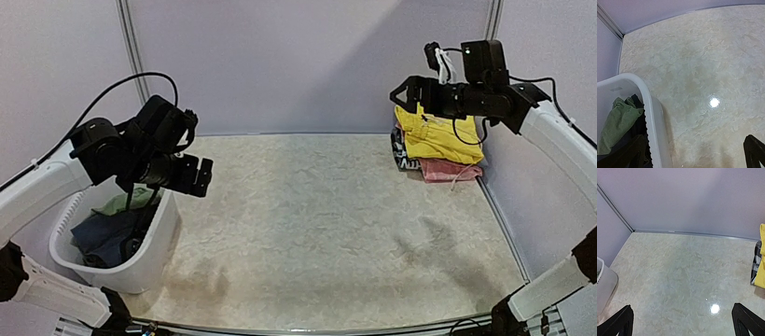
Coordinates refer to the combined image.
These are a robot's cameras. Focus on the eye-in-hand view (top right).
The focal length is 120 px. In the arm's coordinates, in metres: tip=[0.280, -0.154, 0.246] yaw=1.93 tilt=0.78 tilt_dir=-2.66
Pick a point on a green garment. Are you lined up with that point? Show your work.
Green garment: pixel (618, 122)
Spot straight below the gripper: (705, 129)
Error right in the picture ~ -0.190 m
Error up in the picture ~ 0.005 m
Picture right, in the arm's axes = (cos(yaw), sin(yaw)) = (cos(1.93), sin(1.93)) = (-0.352, 0.936)
Picture up, in the arm's axes = (-sin(yaw), cos(yaw)) = (-0.936, -0.352)
Move = error right * picture right + error up * picture up = -0.190 * (-0.352, 0.936) + 0.005 * (-0.936, -0.352) = (0.062, -0.180) m
Target = tip + move = (0.280, -0.154) + (0.062, -0.180) = (0.342, -0.334) m
Length of the move = sqrt(0.062**2 + (-0.180)**2) = 0.190 m
Lined up (within 0.02 m)? 0.190 >= 0.02, so no
